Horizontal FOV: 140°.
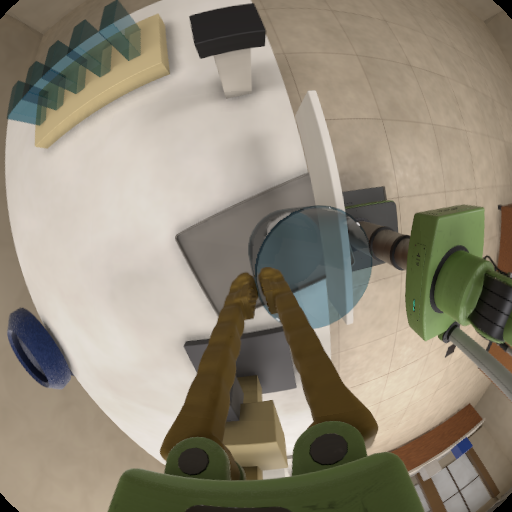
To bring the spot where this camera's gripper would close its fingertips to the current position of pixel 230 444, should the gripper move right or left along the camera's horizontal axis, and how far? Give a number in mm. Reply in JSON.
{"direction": "left", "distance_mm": 42}

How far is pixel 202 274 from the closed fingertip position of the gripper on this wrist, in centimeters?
33.5

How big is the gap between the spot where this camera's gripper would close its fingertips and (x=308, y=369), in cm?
11.0

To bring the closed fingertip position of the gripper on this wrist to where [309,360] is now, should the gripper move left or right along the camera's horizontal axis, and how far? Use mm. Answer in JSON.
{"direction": "right", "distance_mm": 18}

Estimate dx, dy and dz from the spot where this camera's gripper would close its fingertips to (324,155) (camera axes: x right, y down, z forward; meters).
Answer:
(0.089, -0.158, 0.077)

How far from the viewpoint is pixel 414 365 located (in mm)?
1712

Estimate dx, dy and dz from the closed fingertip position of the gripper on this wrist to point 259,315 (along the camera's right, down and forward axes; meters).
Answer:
(0.007, 0.125, 0.342)

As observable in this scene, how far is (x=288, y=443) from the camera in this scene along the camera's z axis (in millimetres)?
710

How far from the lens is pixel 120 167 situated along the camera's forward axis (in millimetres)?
414

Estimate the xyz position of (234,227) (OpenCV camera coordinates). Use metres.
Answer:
(-0.047, -0.062, 0.454)

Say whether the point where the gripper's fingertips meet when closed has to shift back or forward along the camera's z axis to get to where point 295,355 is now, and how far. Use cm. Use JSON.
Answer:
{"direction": "back", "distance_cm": 9.6}

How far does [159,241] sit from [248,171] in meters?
0.261

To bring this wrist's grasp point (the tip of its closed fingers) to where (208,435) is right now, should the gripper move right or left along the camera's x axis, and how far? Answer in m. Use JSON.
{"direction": "left", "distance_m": 0.017}

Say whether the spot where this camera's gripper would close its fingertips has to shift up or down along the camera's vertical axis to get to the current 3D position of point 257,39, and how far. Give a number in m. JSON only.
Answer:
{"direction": "up", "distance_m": 0.332}

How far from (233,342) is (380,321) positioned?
1.854m

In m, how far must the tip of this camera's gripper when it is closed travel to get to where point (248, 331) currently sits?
0.395

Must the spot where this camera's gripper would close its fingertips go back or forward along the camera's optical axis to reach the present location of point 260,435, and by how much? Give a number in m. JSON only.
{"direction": "forward", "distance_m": 0.072}

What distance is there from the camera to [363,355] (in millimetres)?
1613

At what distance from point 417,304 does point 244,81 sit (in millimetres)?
689

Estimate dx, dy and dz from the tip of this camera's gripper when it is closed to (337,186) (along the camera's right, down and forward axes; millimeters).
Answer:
(106, -116, 82)
